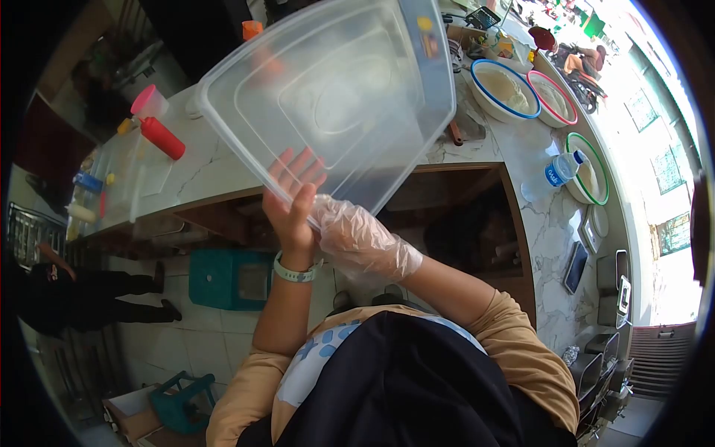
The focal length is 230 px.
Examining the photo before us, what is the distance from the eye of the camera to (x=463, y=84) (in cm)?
61.8

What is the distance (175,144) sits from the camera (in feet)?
1.637

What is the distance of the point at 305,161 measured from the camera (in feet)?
0.958

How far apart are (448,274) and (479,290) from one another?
5.5 cm

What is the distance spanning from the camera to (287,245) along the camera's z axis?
0.897 ft

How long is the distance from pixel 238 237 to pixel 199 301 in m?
0.366

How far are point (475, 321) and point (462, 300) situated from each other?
0.155 feet

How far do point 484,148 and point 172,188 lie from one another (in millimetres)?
964

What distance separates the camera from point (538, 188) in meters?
0.518

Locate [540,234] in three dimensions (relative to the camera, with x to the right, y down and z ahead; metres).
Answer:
(0.516, 0.020, 0.496)

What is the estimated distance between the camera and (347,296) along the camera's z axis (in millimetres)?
1225

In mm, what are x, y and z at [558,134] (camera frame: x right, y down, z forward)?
(789, -365, 578)

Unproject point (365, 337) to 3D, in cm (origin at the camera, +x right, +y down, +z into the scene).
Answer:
(0.8, 11.6, 22.3)

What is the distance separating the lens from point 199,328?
1.167 m

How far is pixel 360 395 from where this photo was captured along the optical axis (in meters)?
0.161

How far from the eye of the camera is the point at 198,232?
2.511ft

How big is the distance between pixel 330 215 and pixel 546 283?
24.14 inches

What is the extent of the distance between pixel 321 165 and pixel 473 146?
0.473 meters
